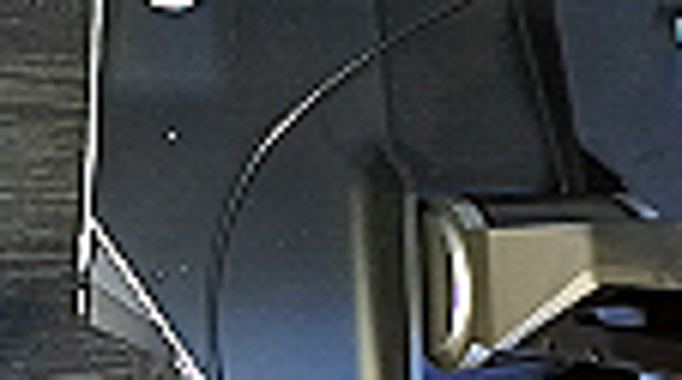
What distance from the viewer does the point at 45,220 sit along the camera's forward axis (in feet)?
2.075

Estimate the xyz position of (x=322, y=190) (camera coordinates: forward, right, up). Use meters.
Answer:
(0.426, -0.014, 0.000)

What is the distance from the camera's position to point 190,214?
0.397 m

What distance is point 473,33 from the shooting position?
0.550 meters

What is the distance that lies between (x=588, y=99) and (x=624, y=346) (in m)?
0.319

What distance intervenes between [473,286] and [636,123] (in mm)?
312

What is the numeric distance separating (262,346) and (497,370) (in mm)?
204

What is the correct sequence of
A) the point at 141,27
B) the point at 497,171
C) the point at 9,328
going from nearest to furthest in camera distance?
the point at 141,27, the point at 497,171, the point at 9,328

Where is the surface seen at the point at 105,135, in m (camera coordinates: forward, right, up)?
(0.395, -0.168, 0.039)

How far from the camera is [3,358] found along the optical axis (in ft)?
1.968

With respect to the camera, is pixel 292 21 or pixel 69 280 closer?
pixel 292 21

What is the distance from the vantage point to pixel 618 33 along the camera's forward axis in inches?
21.81

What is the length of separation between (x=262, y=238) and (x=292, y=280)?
3.9cm

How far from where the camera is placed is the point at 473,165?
50.2 centimetres

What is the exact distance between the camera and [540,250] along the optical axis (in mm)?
295

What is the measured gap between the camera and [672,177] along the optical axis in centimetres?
52.8

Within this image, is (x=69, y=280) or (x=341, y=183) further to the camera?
(x=69, y=280)

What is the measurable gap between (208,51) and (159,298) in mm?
192

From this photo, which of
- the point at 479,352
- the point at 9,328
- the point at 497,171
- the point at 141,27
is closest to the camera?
the point at 479,352

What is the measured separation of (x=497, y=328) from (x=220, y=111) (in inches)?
10.09

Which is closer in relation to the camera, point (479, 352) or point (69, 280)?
point (479, 352)

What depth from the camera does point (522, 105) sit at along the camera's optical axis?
1.767 ft

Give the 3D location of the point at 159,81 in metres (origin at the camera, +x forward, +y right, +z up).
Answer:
(0.414, -0.136, 0.082)
